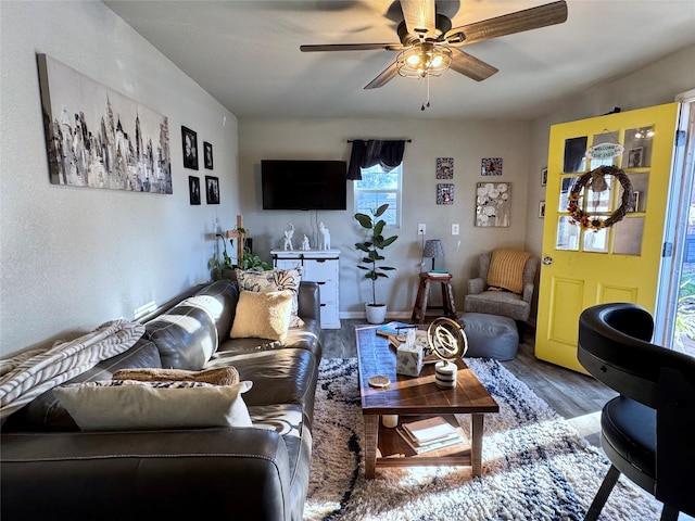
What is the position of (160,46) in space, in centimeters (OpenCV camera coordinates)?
(-120, -137, 238)

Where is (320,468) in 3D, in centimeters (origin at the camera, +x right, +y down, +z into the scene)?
(-14, 106, 189)

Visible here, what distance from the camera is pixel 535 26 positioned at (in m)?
1.64

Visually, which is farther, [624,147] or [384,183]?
[384,183]

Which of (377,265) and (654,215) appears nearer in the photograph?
(654,215)

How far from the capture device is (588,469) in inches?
73.6

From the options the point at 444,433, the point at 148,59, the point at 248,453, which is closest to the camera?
the point at 248,453

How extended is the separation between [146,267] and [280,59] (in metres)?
1.66

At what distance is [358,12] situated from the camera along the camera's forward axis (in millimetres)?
1964

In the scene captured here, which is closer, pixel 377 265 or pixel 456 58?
pixel 456 58

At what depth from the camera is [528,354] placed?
3.47m

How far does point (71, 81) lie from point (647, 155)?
3465 millimetres

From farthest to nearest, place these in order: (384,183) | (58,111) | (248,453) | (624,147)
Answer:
1. (384,183)
2. (624,147)
3. (58,111)
4. (248,453)

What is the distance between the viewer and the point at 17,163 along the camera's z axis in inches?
54.4

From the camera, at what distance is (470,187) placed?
4523 mm

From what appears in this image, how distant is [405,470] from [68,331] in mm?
1720

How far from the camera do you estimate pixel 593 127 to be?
9.46ft

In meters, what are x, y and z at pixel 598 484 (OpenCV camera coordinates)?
(1.19, 1.06, 1.76)

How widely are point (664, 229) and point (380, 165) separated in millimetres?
2742

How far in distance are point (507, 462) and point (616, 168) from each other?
2.21 m

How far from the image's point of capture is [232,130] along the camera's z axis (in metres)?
4.20

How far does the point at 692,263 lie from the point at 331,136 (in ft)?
11.4

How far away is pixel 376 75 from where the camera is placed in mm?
2926
